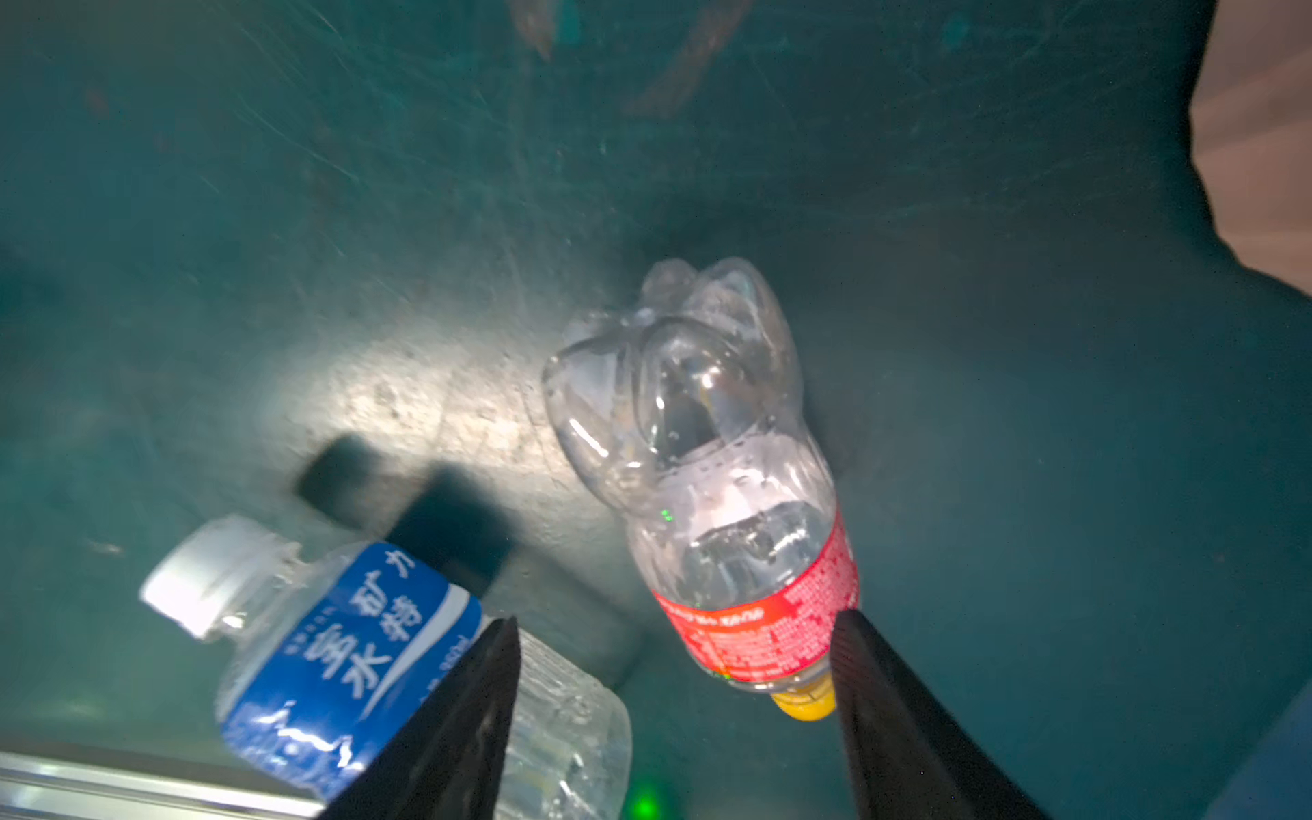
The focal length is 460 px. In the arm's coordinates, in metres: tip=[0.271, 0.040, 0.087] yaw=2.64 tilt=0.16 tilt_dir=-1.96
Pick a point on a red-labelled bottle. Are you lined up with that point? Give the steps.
Red-labelled bottle: pixel (711, 497)
Going straight down, the gripper lands at: (678, 584)
Offset right in the picture: about 0.007 m
Offset up in the picture: about 0.023 m
Picture right, in the arm's axes = (cos(yaw), sin(yaw)) = (cos(2.64), sin(2.64)) = (-0.877, 0.481)
Picture up, in the arm's axes = (-sin(yaw), cos(yaw)) = (-0.481, -0.877)
Move = offset right * picture right + offset up * picture up = 0.007 * (-0.877, 0.481) + 0.023 * (-0.481, -0.877) = (-0.017, -0.017) m
New position = tip + move = (0.271, 0.040) + (-0.017, -0.017) = (0.254, 0.023) m
Length of the move = sqrt((-0.017)^2 + (-0.017)^2) = 0.024 m
Lined up (within 0.02 m)? 0.024 >= 0.02, so no
